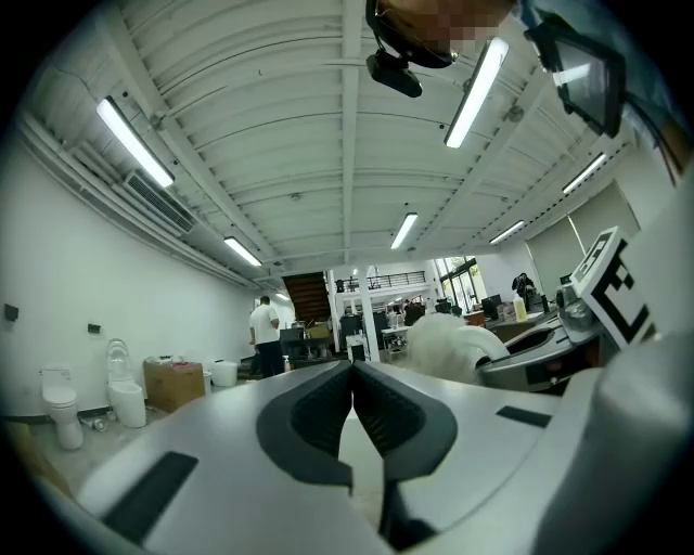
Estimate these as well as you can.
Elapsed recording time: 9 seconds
Input: Which is the far one, the spot at pixel (291, 184) or the person seen at (265, 331)?
Output: the person seen at (265, 331)
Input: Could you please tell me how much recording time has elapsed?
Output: The elapsed recording time is 9 seconds.
Input: Check if the spot at pixel (359, 267) is closer to camera than the spot at pixel (271, 239).
Output: no
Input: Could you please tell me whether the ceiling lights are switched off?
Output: No, the ceiling lights are switched on.
Input: What's the camera's distance to the spot at pixel (448, 155)?
Output: 1.69 metres
Input: From this vantage point, how far off is the spot at pixel (365, 204)?
Output: 2.61 metres
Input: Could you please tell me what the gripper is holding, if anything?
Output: The gripper does not appear to be holding anything.
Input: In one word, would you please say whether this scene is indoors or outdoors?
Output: Indoors
